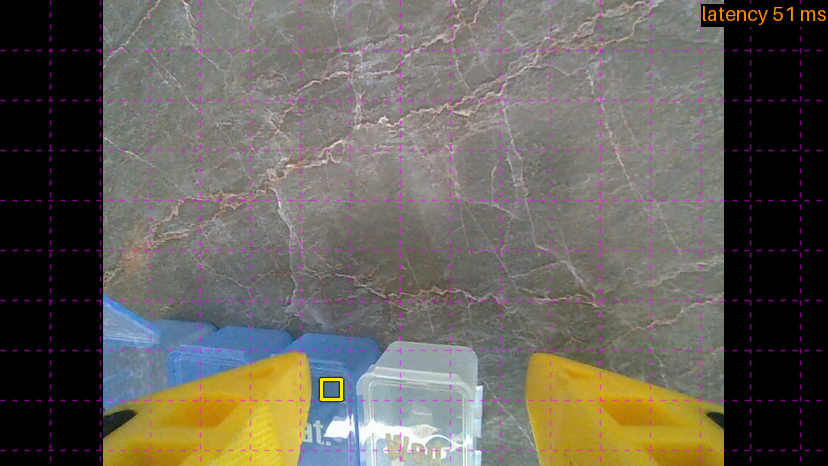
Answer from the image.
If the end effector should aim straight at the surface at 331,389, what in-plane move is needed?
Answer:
left: 22 mm, down: 6 mm
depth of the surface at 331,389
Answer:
96 mm
